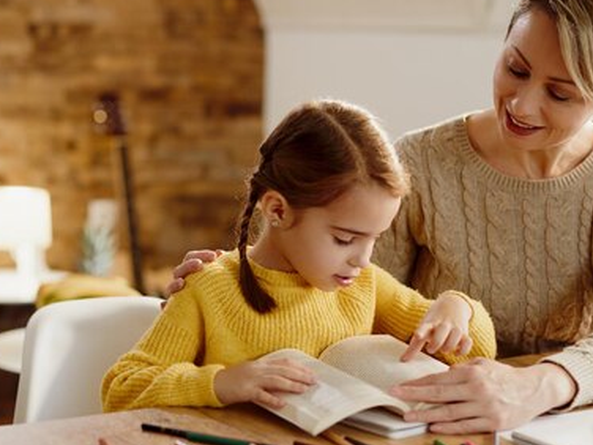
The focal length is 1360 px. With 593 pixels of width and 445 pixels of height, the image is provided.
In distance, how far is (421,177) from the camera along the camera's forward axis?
7.31 feet

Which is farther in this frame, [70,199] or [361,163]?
[70,199]

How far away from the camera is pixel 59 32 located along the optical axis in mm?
4555

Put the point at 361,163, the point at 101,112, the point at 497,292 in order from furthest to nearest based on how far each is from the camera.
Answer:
the point at 101,112
the point at 497,292
the point at 361,163

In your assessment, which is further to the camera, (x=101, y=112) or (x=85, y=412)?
(x=101, y=112)

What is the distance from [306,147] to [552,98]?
47 centimetres

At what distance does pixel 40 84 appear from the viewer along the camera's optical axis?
14.9 ft

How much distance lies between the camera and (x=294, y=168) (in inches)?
68.2

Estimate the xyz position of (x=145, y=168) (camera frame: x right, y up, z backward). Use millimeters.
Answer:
(-530, 191, -4796)

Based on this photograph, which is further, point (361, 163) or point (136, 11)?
point (136, 11)

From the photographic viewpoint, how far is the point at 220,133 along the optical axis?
4.93 meters

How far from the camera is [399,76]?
167 inches

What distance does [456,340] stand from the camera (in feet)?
5.74

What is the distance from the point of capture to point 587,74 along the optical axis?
195 cm

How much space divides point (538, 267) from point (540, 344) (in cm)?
12

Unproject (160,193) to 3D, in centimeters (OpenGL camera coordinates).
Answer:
(-48, 10, -485)

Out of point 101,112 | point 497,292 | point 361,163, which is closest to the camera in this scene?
point 361,163

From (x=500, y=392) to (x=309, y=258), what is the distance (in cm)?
30

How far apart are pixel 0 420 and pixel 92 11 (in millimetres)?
1391

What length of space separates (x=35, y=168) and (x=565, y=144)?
8.90 ft

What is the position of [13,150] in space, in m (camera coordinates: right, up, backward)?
(-0.94, 0.24, -4.52)

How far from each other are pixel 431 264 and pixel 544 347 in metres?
0.23

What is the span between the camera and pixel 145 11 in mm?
4707
